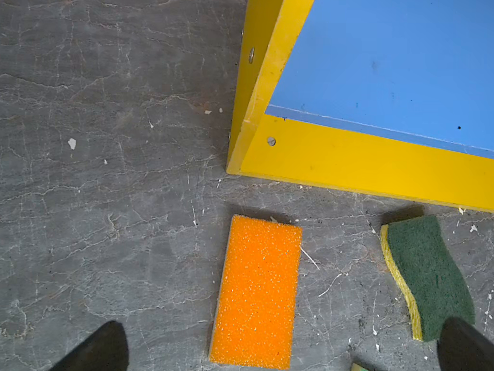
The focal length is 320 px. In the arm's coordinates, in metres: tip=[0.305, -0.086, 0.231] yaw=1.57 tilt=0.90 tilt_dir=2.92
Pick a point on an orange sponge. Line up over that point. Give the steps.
Orange sponge: pixel (254, 319)
Spot straight below the gripper: (221, 320)
Offset right in the image ≈ 0.028 m
Offset up in the image ≈ 0.001 m
Image right, in the arm's axes = (cos(yaw), sin(yaw)) = (cos(1.57), sin(1.57)) = (0.001, 1.000)
Image up, in the arm's axes = (-sin(yaw), cos(yaw)) = (-1.000, 0.001)
Move = offset right × image right + offset up × image up = 0.028 × (0.001, 1.000) + 0.001 × (-1.000, 0.001) = (-0.001, 0.028) m
New position = tip + move = (0.305, -0.086) + (-0.001, 0.028) = (0.304, -0.058) m
Length of the move = √((-0.001)² + 0.028²) = 0.028 m
Lined up before moving (within 0.02 m)? 0.028 ≥ 0.02, so no
